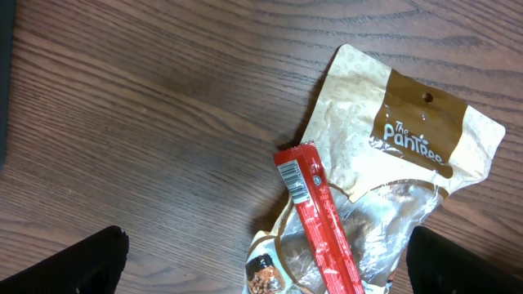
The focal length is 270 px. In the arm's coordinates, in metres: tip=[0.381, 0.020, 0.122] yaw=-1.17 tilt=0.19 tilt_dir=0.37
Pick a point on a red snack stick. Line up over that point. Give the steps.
Red snack stick: at (298, 162)
Going straight down, the gripper lands at: (260, 147)
Gap right in the image ≈ 0.029 m
Gap up in the image ≈ -0.005 m
Image right, in the arm's axes = (cos(yaw), sin(yaw)) = (cos(-1.17), sin(-1.17)) = (0.390, -0.921)
Image up, in the arm's axes = (-sin(yaw), cos(yaw)) = (0.921, 0.390)
Move = gap right × image right + gap up × image up = 0.029 × (0.390, -0.921) + (-0.005) × (0.921, 0.390) = (0.007, -0.029) m
Goal = tip + move = (0.381, 0.020) + (0.007, -0.029) = (0.388, -0.009) m
Distance to move = √(0.007² + (-0.029)²) = 0.030 m
Lined up before moving (within 0.02 m)? 0.030 ≥ 0.02, so no
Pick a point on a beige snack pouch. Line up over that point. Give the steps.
Beige snack pouch: at (407, 143)
Going straight down, the gripper lands at: (260, 147)
Gap right in the image ≈ 0.107 m
Gap up in the image ≈ 0.011 m
Image right, in the arm's axes = (cos(yaw), sin(yaw)) = (cos(-1.17), sin(-1.17)) = (0.390, -0.921)
Image up, in the arm's axes = (-sin(yaw), cos(yaw)) = (0.921, 0.390)
Move = gap right × image right + gap up × image up = 0.107 × (0.390, -0.921) + 0.011 × (0.921, 0.390) = (0.052, -0.094) m
Goal = tip + move = (0.381, 0.020) + (0.052, -0.094) = (0.433, -0.074) m
Distance to move = √(0.052² + (-0.094)²) = 0.107 m
Lined up before moving (within 0.02 m)? 0.107 ≥ 0.02, so no
